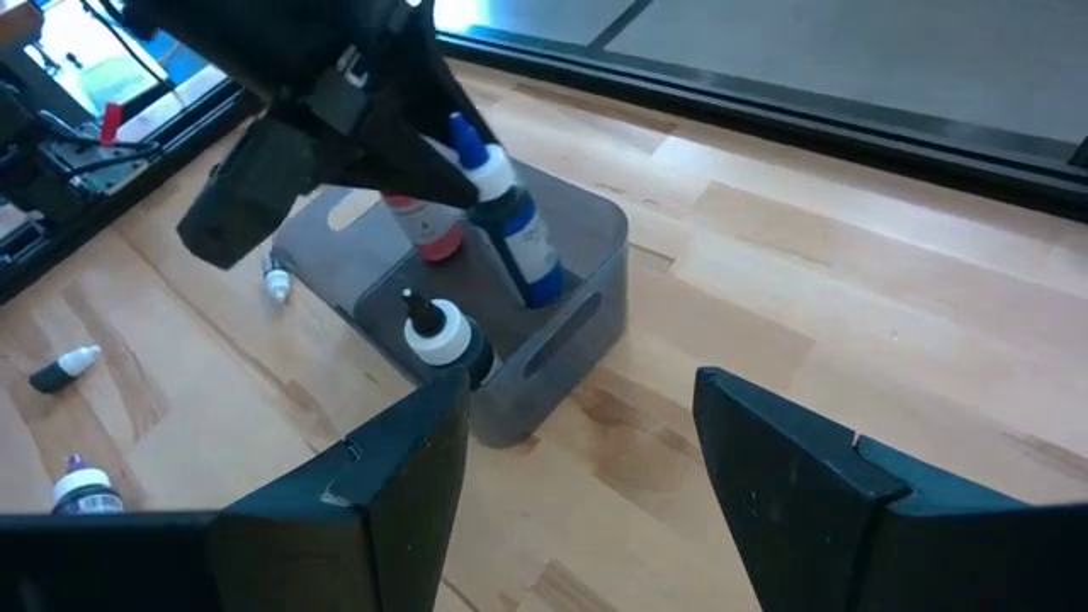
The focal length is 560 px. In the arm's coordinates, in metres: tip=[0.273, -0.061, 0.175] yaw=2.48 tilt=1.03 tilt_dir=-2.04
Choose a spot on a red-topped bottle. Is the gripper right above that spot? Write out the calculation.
Red-topped bottle: at (432, 230)
Spot straight below the gripper: (686, 579)
Error right in the picture ≈ -0.135 m
Error up in the picture ≈ 0.218 m
Picture right, in the arm's axes = (cos(yaw), sin(yaw)) = (cos(2.48), sin(2.48)) = (-0.789, 0.614)
Picture up, in the arm's axes = (-sin(yaw), cos(yaw)) = (-0.614, -0.789)
Move = error right × picture right + error up × picture up = -0.135 × (-0.789, 0.614) + 0.218 × (-0.614, -0.789) = (-0.027, -0.255) m
Goal = tip + move = (0.273, -0.061) + (-0.027, -0.255) = (0.246, -0.316) m
Distance to move = √((-0.027)² + (-0.255)²) = 0.256 m
Lined up (within 0.02 m)? 0.256 ≥ 0.02, so no
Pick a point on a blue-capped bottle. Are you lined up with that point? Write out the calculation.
Blue-capped bottle: at (517, 230)
Spot straight below the gripper: (686, 579)
Error right in the picture ≈ -0.053 m
Error up in the picture ≈ 0.146 m
Picture right, in the arm's axes = (cos(yaw), sin(yaw)) = (cos(2.48), sin(2.48)) = (-0.789, 0.614)
Picture up, in the arm's axes = (-sin(yaw), cos(yaw)) = (-0.614, -0.789)
Move = error right × picture right + error up × picture up = -0.053 × (-0.789, 0.614) + 0.146 × (-0.614, -0.789) = (-0.048, -0.148) m
Goal = tip + move = (0.273, -0.061) + (-0.048, -0.148) = (0.225, -0.209) m
Distance to move = √((-0.048)² + (-0.148)²) = 0.156 m
Lined up (within 0.02 m)? 0.156 ≥ 0.02, so no
